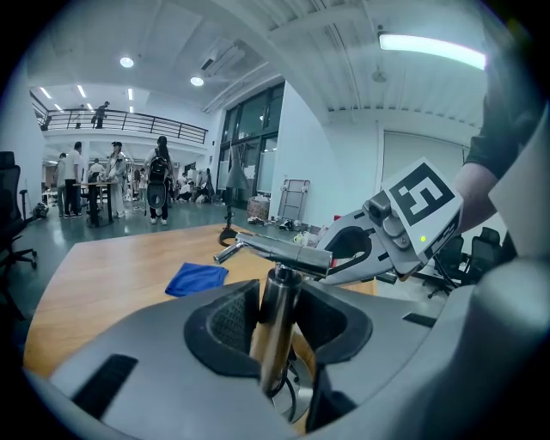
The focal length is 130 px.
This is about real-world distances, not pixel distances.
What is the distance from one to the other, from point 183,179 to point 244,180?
5.471 metres

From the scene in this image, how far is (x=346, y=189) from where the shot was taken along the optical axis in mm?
2253

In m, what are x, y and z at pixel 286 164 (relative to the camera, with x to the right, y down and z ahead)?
(0.267, -1.257, 2.910)

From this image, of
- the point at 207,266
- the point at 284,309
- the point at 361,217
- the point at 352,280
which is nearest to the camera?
the point at 284,309

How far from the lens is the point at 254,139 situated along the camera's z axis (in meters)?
3.738

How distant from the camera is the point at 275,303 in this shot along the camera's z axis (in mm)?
77

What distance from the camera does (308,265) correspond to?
0.067 m

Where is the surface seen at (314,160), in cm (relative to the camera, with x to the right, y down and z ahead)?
(81.8, -121.8, 254.0)

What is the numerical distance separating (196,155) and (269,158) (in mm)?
3556

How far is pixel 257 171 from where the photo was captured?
12.310ft

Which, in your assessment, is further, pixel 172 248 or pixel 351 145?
pixel 351 145

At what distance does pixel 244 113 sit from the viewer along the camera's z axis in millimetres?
3905

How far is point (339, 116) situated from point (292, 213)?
91.23 inches

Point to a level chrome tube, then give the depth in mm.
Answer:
(275, 252), 75 mm

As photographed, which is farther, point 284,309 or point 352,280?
point 352,280

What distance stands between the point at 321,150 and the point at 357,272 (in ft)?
9.331

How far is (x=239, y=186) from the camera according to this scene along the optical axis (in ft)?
1.895

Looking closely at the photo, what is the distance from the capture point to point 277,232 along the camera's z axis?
2598 mm
